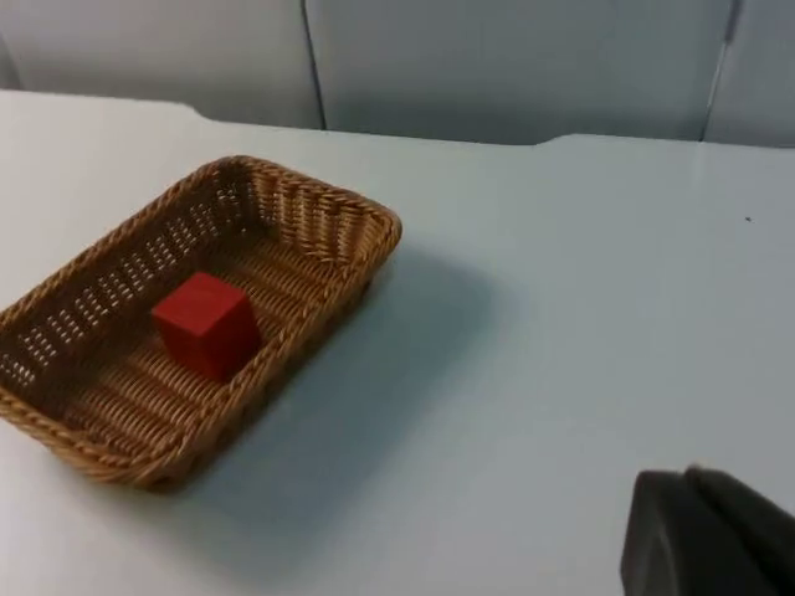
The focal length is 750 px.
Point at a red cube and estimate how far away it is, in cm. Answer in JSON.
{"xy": [205, 322], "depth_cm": 53.2}
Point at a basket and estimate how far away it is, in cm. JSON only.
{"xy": [92, 385], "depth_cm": 56.4}
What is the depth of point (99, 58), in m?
0.902
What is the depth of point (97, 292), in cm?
58.8
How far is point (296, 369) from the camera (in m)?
0.562
